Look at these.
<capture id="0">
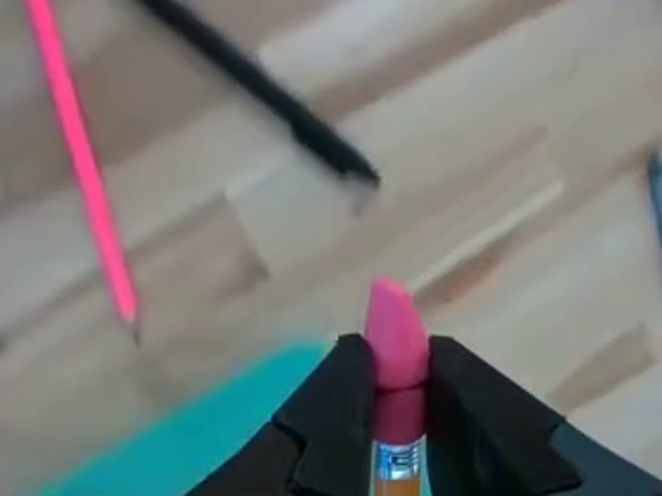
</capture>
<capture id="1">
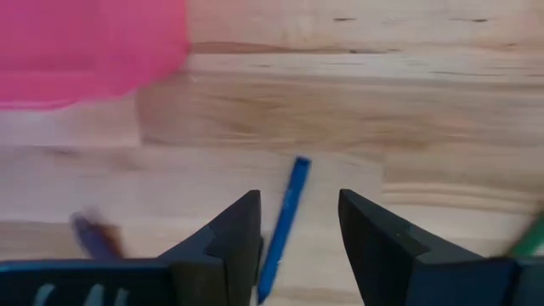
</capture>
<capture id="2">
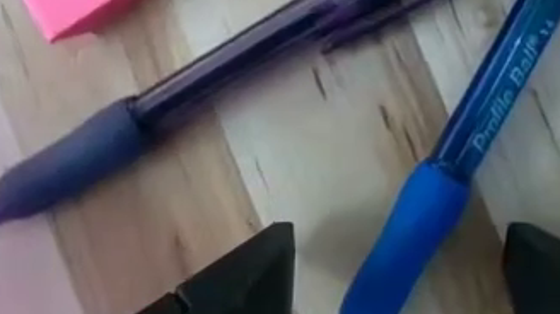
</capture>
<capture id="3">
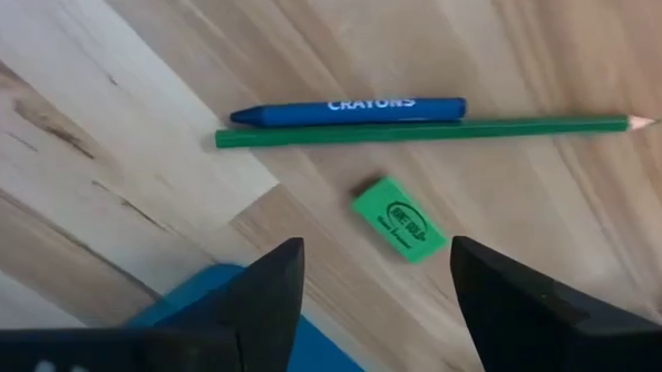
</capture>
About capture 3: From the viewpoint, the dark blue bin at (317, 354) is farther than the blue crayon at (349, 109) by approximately 0.061 metres.
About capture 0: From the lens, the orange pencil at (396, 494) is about 0.105 metres away.
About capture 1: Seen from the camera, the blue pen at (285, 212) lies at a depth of 0.140 metres.
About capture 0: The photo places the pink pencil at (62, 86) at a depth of 0.253 metres.
